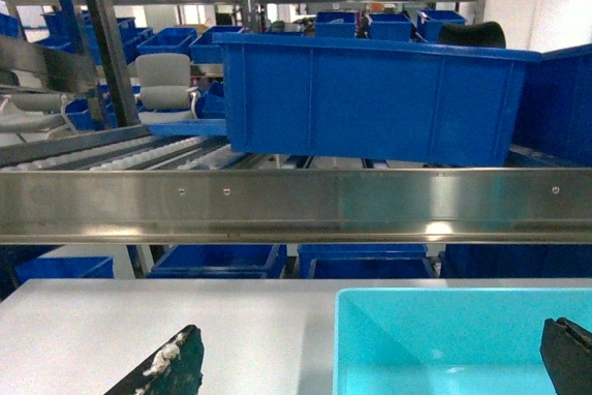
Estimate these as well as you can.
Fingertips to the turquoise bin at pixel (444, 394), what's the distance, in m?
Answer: 0.361
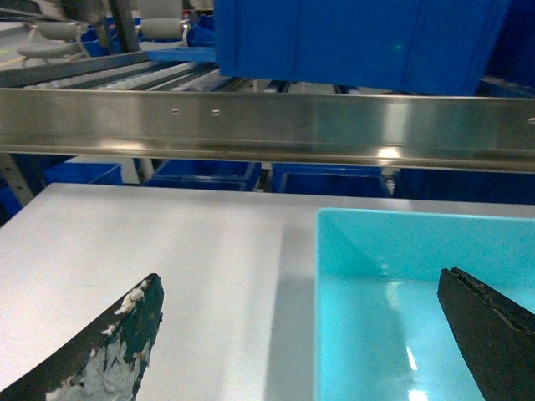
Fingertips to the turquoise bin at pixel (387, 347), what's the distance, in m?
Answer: 0.287
